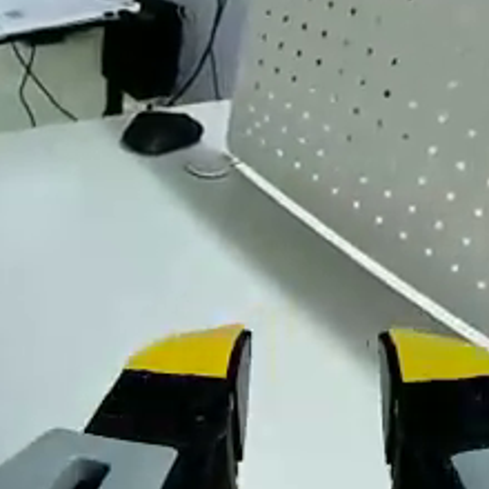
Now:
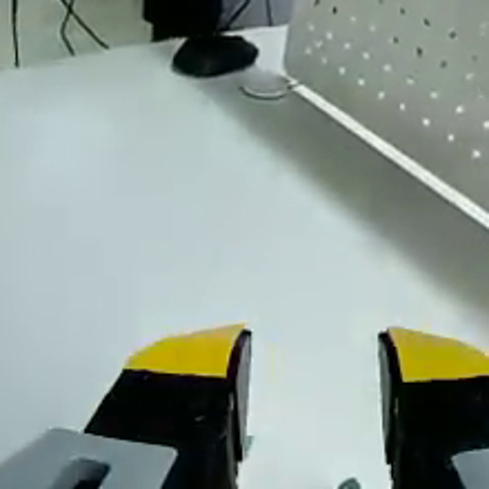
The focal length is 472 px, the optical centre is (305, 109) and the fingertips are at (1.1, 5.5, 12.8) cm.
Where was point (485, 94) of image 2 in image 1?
[411, 179]
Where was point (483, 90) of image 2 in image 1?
[410, 174]
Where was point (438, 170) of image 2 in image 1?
[369, 250]
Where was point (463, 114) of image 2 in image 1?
[390, 198]
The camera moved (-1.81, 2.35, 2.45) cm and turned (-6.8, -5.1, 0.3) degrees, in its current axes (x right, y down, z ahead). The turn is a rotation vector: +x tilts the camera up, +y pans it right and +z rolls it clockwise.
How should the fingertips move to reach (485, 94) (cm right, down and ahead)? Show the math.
In image 1: (411, 179)
Lens distortion: too large to triangulate
Depth by eye ≈ 32.4 cm
Right of the camera ≈ 13.0 cm
Down from the camera ≈ -1.1 cm
From the fingertips = (right, down, depth) − fingertips = (13.0, -1.1, 32.4) − (1.1, 5.5, 12.8) = (11.9, -6.6, 19.6) cm
If I closed now, would that point be between the fingertips? no
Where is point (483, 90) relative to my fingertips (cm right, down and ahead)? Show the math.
In image 1: (410, 174)
Lens distortion: too large to triangulate
Depth by eye ≈ 32.6 cm
Right of the camera ≈ 12.9 cm
Down from the camera ≈ -1.4 cm
From the fingertips = (right, down, depth) − fingertips = (12.9, -1.4, 32.6) − (1.1, 5.5, 12.8) = (11.8, -6.9, 19.8) cm
If I closed now, would that point be between the fingertips? no
